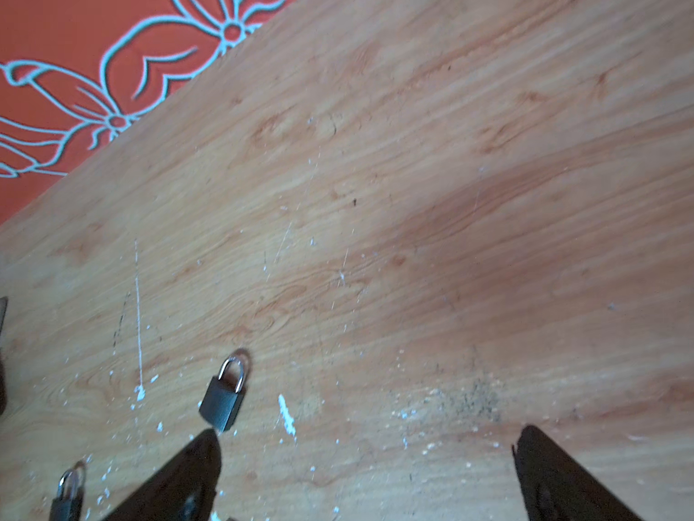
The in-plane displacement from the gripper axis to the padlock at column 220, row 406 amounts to 0.116 m left and 0.113 m down.
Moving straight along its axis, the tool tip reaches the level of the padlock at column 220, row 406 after 0.109 m.
